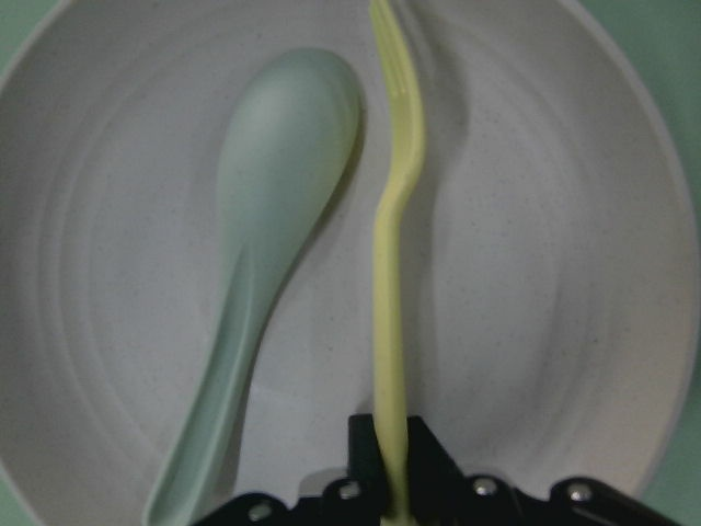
Q: How far from pixel <502, 37> is pixel <130, 389>? [m]
A: 0.152
Q: How far from pixel <677, 178> is pixel <605, 387>? [m]
A: 0.059
Q: How far from pixel <285, 319> is pixel <180, 129>? [m]
A: 0.064
Q: Let me know the depth of pixel <605, 387>. [m]
A: 0.138
Q: So how far away from us is pixel <87, 301> in this picture? [m]
A: 0.159
Q: What depth would a depth sensor at the camera report for pixel <285, 319>? [m]
A: 0.154
Q: Pixel <502, 37> is how far from the camera? [m]
A: 0.133
